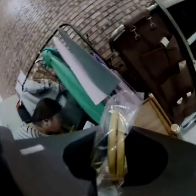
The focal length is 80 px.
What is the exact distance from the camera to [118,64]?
785mm

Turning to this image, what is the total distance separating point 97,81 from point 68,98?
2.121 feet

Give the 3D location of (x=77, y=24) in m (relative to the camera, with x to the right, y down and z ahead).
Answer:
(-0.280, -0.779, 0.670)

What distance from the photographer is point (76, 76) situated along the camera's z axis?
44.6 cm

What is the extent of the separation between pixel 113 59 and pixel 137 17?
56.1cm

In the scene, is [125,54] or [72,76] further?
[72,76]

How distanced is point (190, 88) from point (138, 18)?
524 millimetres

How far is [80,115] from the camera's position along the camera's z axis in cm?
98.6

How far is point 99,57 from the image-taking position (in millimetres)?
574

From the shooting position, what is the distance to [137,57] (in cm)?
33.0

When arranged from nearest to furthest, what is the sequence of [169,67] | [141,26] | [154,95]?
1. [141,26]
2. [169,67]
3. [154,95]

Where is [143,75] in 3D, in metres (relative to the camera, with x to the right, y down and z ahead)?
(0.244, -0.121, 0.365)

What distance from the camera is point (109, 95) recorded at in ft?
1.45

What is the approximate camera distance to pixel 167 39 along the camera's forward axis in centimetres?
19.9

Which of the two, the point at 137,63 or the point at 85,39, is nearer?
the point at 137,63

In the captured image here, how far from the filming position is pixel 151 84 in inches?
14.60

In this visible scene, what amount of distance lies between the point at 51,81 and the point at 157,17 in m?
1.15

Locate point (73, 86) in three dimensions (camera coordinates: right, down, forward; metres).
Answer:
(-0.156, -0.067, 0.501)

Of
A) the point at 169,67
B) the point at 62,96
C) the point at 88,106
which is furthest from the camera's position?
the point at 62,96

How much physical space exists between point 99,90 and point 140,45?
32.5 cm

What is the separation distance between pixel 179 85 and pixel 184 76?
6.7 cm

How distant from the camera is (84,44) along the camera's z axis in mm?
758
